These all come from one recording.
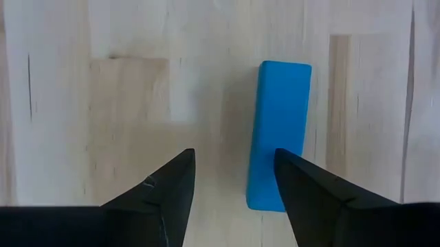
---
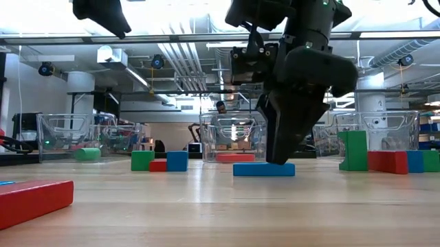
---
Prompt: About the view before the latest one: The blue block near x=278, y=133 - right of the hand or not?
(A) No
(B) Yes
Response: (B) Yes

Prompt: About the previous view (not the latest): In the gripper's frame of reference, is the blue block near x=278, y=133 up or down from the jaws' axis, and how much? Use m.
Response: Up by 0.012 m.

